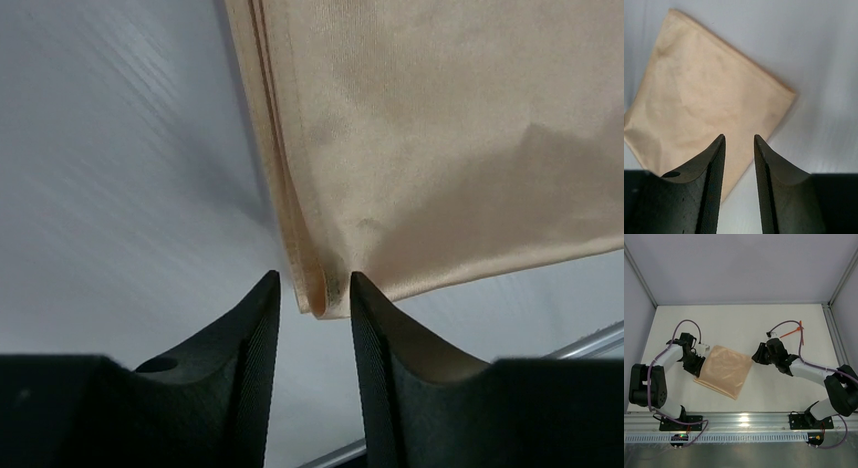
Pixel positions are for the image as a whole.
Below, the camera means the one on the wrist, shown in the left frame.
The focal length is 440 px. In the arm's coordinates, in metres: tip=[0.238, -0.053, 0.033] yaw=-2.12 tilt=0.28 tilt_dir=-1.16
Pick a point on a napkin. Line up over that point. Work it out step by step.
Napkin: at (466, 103)
Spot straight below the gripper: (306, 248)
Error right in the image ≈ 0.054 m
Error up in the image ≈ 0.052 m
Image right, in the arm's axes = (cos(yaw), sin(yaw)) = (cos(-2.12), sin(-2.12)) = (-0.522, -0.853)
Image up, in the arm's axes = (-sin(yaw), cos(yaw)) = (0.853, -0.522)
Move = error right × image right + error up × image up = 0.054 × (-0.522, -0.853) + 0.052 × (0.853, -0.522) = (0.016, -0.073) m
New position = tip + move = (0.238, -0.053) + (0.016, -0.073) = (0.254, -0.126) m
Length of the move = √(0.016² + (-0.073)²) = 0.075 m
Lined up to begin with (within 0.02 m)? 0.075 ≥ 0.02, so no
